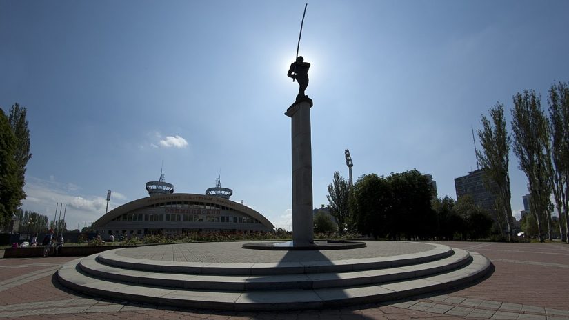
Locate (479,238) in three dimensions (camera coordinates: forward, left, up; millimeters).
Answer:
(38344, -27296, -11044)

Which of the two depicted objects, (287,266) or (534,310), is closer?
(534,310)

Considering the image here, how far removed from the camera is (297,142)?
1358cm

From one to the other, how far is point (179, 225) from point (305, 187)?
174ft

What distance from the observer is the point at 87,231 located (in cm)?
5500

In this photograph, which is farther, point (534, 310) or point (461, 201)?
point (461, 201)

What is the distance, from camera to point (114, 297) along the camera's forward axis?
19.3 ft

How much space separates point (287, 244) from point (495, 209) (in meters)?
47.8

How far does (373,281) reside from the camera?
6121 mm

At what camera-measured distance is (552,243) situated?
2531 centimetres

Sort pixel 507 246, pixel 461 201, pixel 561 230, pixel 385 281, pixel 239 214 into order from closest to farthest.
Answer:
1. pixel 385 281
2. pixel 507 246
3. pixel 561 230
4. pixel 461 201
5. pixel 239 214

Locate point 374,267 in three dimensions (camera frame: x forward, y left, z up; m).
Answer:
(7.09, -2.32, -2.77)

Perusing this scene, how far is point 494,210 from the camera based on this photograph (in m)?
48.2

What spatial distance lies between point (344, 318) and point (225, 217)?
61.9 meters

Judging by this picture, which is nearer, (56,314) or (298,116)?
(56,314)

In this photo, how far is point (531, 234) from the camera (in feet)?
217

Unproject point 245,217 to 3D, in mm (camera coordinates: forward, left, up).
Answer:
(65875, 9445, -13836)

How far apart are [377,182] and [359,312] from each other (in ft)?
102

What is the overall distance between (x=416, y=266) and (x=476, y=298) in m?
2.11

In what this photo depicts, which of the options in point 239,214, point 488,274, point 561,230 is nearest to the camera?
point 488,274

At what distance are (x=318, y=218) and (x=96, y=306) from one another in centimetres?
4664

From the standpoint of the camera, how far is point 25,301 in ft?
19.3

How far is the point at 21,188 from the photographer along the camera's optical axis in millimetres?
29547
